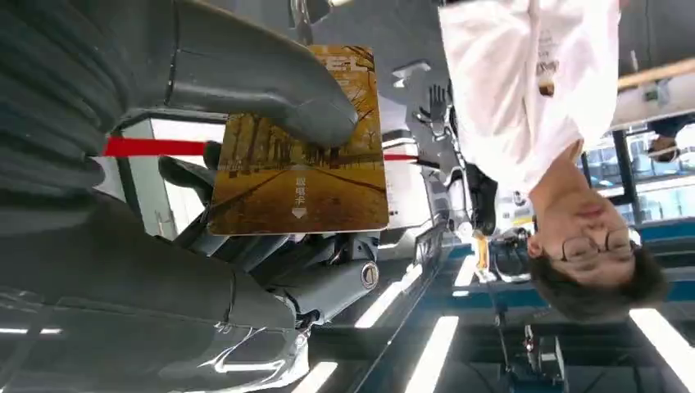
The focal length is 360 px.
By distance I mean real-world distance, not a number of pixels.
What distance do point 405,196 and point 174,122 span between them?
374.0cm

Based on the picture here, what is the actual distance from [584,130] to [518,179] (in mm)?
173

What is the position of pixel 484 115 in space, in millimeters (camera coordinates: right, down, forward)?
(241, -147, 624)

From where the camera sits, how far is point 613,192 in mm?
5544

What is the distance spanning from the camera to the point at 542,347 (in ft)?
6.325

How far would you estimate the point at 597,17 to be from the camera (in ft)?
2.235

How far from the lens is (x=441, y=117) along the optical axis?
186.6cm

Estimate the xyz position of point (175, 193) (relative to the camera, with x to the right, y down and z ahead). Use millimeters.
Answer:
(-1497, -47, 3069)

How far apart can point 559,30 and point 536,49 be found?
0.112 metres

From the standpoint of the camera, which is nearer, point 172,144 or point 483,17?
point 483,17

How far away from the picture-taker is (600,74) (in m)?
0.711

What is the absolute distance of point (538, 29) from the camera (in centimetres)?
57.6

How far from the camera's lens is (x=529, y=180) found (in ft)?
2.369

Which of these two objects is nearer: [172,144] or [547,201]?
[547,201]

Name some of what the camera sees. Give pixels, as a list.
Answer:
- autumn tree avenue [303,163]

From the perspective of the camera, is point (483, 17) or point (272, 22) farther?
point (272, 22)

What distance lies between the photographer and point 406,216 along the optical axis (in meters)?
5.853

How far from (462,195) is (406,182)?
3971 millimetres
